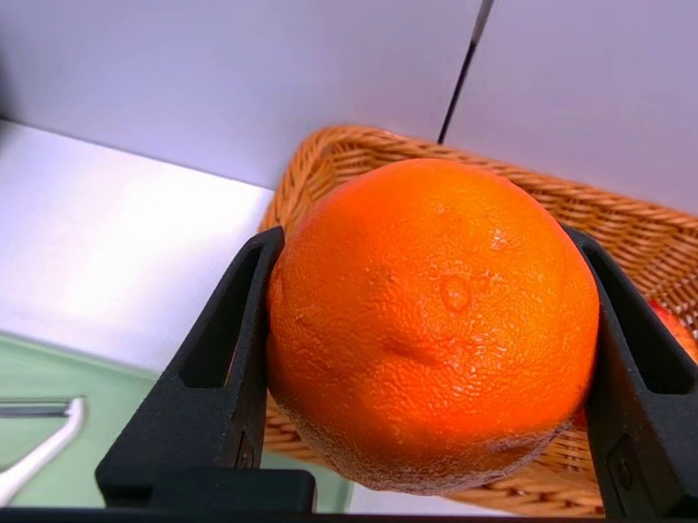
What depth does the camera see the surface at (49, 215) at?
344 millimetres.
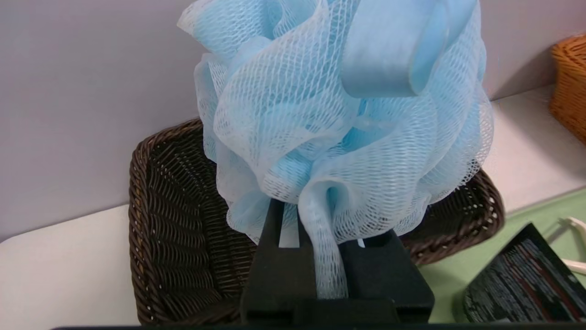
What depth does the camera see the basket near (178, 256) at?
268 millimetres.
